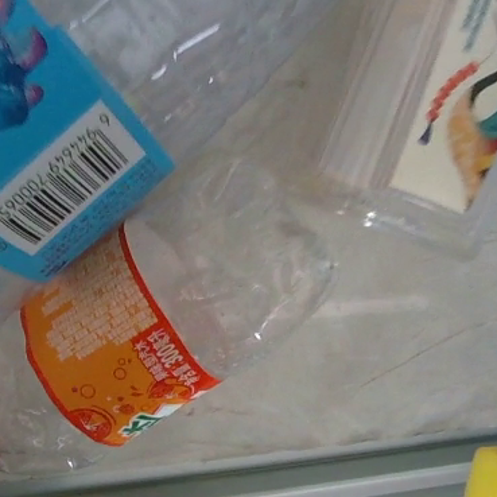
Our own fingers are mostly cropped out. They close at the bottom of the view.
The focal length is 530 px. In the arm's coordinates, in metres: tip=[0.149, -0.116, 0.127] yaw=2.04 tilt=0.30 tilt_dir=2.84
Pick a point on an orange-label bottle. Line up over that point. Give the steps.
Orange-label bottle: pixel (128, 342)
Spot straight below the gripper: (175, 363)
Error right in the picture ≈ -0.012 m
Error up in the picture ≈ 0.006 m
Picture right, in the arm's axes = (cos(yaw), sin(yaw)) = (cos(2.04), sin(2.04)) = (-0.452, 0.892)
Picture up, in the arm's axes = (-sin(yaw), cos(yaw)) = (-0.892, -0.452)
Move = error right × picture right + error up × picture up = -0.012 × (-0.452, 0.892) + 0.006 × (-0.892, -0.452) = (0.000, -0.013) m
New position = tip + move = (0.149, -0.116) + (0.000, -0.013) = (0.149, -0.129) m
Distance to move = √(0.000² + (-0.013)²) = 0.013 m
Lined up before the move (within 0.02 m)? 0.013 < 0.02, so yes
